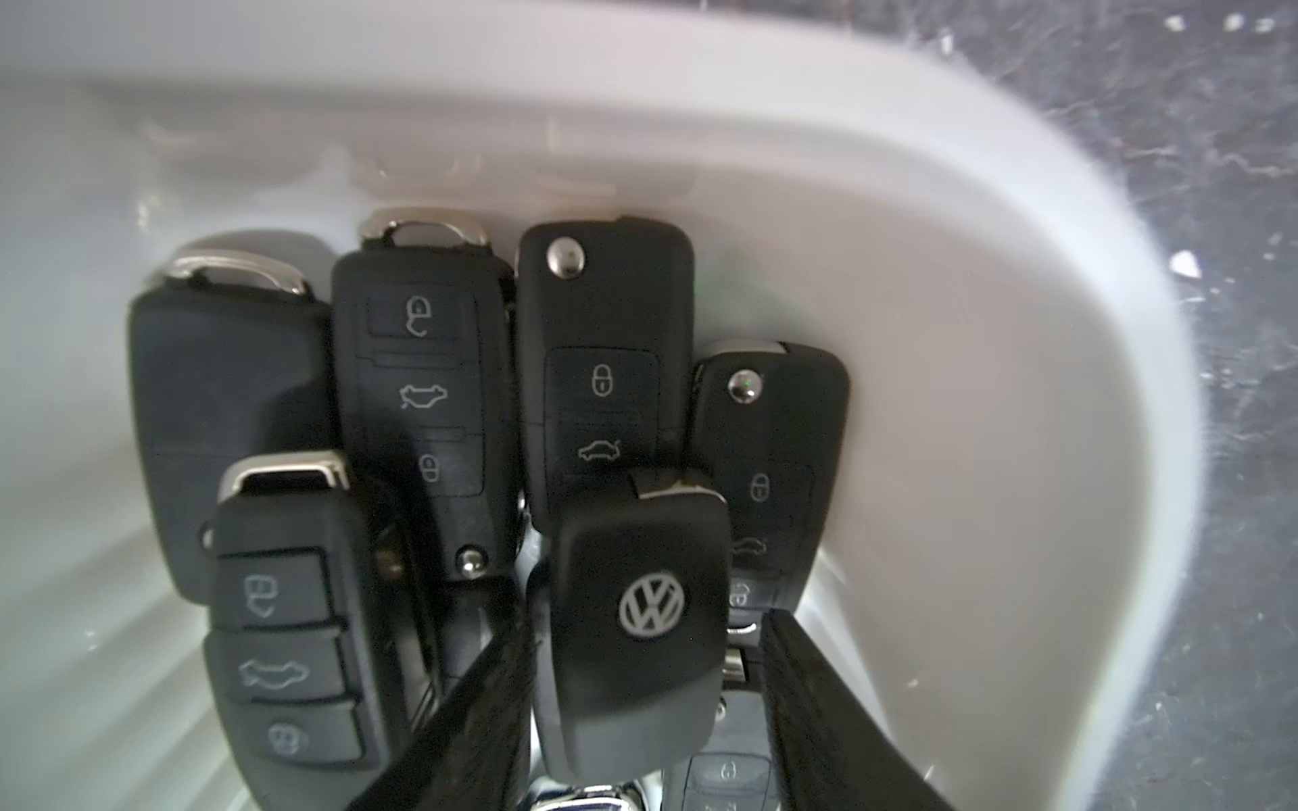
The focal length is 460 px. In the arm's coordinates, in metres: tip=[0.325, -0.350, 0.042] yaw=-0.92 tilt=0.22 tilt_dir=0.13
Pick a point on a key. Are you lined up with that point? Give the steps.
Key: at (641, 653)
Going straight down, the gripper lands at: (648, 645)
Gap right in the picture ~ -0.003 m
Gap up in the picture ~ 0.011 m
Picture right, in the arm's axes = (cos(yaw), sin(yaw)) = (cos(-0.92), sin(-0.92)) = (0.606, -0.796)
Picture up, in the arm's axes = (-sin(yaw), cos(yaw)) = (0.796, 0.606)
Move = gap right * picture right + gap up * picture up = -0.003 * (0.606, -0.796) + 0.011 * (0.796, 0.606) = (0.007, 0.009) m
Target = tip + move = (0.325, -0.350) + (0.007, 0.009) = (0.332, -0.341) m
Distance to move = sqrt(0.007**2 + 0.009**2) = 0.011 m
Lined up (within 0.02 m)? 0.011 < 0.02, so yes
